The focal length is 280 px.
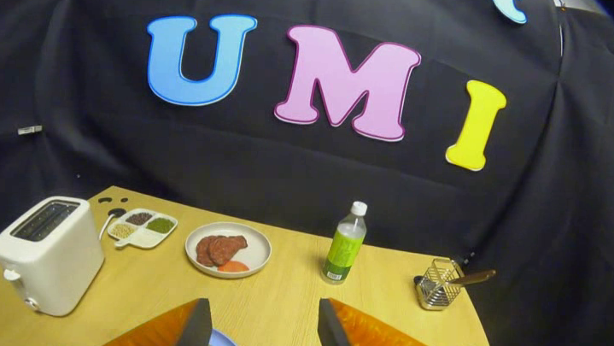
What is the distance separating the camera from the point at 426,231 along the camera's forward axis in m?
0.830

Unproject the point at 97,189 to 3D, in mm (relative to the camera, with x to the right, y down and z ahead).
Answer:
(-762, 51, 820)

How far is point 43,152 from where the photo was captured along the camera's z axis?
0.698 metres

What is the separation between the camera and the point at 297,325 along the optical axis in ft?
1.444

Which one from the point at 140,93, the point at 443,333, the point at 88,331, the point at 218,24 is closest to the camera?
the point at 88,331

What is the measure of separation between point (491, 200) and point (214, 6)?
1.077m

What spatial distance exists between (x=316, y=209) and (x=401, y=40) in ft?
1.980

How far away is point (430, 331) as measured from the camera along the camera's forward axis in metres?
0.450

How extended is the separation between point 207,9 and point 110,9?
38.3 cm

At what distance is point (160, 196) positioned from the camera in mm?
823

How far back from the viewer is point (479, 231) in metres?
0.829

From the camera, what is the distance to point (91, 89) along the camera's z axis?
0.697 m

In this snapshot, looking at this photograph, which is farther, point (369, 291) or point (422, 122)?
point (422, 122)

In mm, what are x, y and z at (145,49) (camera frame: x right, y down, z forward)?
(-461, -442, 659)

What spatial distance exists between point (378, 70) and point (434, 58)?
174 millimetres

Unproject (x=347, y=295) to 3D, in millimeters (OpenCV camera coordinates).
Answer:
(94, 298, 548)

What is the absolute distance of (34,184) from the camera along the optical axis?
66.6 cm

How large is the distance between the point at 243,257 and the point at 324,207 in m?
0.304

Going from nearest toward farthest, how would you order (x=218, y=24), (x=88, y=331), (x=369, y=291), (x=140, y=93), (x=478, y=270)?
(x=88, y=331) → (x=369, y=291) → (x=218, y=24) → (x=140, y=93) → (x=478, y=270)

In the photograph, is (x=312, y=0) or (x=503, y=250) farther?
(x=503, y=250)

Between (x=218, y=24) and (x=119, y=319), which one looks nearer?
(x=119, y=319)

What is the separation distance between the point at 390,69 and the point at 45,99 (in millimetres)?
1137

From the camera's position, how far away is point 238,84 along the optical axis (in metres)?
0.698
